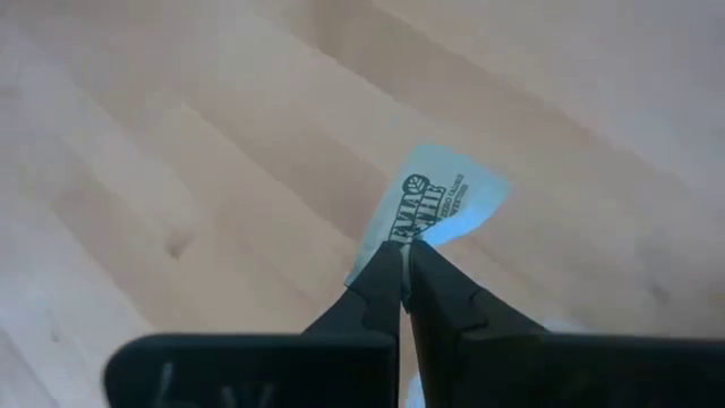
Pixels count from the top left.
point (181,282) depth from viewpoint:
27 cm
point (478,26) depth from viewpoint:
25 cm
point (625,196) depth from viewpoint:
21 cm
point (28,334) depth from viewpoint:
29 cm
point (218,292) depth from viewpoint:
26 cm
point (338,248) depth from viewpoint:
24 cm
